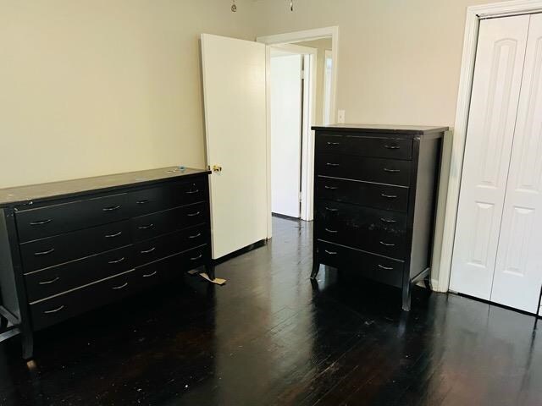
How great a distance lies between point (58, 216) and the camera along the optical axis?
2.25m

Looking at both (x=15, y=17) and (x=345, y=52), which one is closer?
(x=15, y=17)

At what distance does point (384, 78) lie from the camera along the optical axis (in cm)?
312

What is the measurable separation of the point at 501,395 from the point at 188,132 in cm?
289

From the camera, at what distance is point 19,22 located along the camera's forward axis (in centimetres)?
232

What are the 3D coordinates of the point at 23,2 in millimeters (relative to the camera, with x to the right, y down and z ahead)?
(-1481, -1198, 2324)

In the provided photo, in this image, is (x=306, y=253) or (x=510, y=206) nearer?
(x=510, y=206)

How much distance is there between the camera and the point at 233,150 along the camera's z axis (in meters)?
3.65

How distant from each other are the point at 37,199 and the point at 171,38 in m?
1.73

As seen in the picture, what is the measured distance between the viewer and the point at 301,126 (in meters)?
4.74

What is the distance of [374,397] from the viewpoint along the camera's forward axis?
1.96 metres

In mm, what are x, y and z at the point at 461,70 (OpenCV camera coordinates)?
(1337, -932, 2732)

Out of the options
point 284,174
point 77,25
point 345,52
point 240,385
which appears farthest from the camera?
point 284,174

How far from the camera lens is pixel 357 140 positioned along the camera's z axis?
2.79 meters

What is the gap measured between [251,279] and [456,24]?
8.13 ft

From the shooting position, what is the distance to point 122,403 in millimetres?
1926

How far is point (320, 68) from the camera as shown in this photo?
4.67 metres

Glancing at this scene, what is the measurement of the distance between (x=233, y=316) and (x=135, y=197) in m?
1.07

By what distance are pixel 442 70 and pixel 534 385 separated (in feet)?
6.82

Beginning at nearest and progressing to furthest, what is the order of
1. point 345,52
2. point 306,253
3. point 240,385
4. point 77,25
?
point 240,385, point 77,25, point 345,52, point 306,253

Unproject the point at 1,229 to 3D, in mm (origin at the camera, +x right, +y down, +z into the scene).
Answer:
(-1482, 147, 2135)

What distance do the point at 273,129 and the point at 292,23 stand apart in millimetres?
1553

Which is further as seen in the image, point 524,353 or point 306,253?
point 306,253
